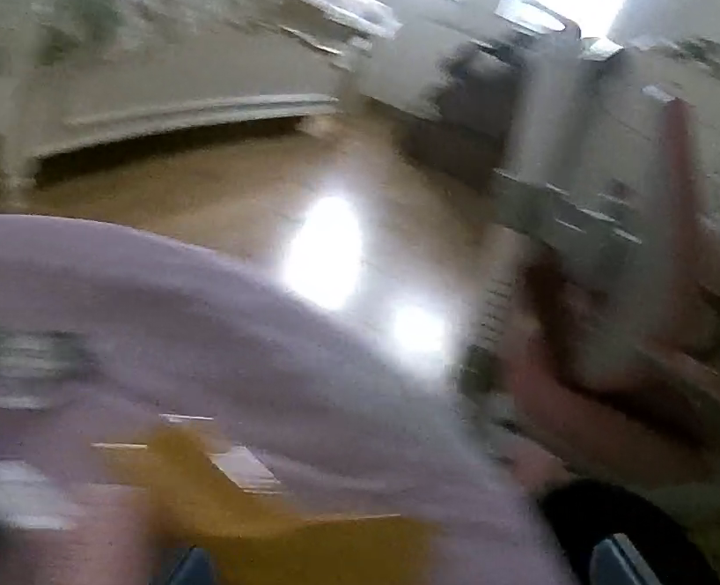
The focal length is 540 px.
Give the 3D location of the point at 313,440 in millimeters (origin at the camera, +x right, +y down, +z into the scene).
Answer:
(-22, 69, 249)

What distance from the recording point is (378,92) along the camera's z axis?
11.763ft

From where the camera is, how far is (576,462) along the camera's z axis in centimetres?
63.8

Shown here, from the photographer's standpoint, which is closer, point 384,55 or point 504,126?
point 504,126

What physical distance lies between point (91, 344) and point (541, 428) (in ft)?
1.93

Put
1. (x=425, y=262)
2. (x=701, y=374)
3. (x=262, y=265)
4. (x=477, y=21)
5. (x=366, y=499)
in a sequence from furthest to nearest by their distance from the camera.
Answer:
1. (x=477, y=21)
2. (x=425, y=262)
3. (x=262, y=265)
4. (x=701, y=374)
5. (x=366, y=499)

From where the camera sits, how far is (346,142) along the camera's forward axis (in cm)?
277.7

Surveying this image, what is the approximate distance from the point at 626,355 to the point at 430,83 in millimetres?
3164

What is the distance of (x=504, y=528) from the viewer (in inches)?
9.19

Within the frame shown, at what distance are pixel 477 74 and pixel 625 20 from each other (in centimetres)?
105.1

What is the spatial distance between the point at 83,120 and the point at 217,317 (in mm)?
1503

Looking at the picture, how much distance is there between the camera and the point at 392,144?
3037mm

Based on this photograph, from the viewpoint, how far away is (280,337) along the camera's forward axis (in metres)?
0.30

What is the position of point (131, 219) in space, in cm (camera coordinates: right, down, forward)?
(-68.1, -24.1, 152.5)

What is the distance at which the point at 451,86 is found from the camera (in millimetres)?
2727

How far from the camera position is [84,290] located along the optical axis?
28.7cm

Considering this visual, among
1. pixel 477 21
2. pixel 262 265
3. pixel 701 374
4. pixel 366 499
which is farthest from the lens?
pixel 477 21

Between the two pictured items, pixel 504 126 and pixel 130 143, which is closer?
pixel 130 143

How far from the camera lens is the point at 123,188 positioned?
1.66 m

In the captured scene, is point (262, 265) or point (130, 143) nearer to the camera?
point (262, 265)

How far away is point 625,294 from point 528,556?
469mm

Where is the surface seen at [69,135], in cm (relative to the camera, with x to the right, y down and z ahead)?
(-88.0, -51.9, 144.4)

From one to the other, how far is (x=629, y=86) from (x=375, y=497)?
8.520ft
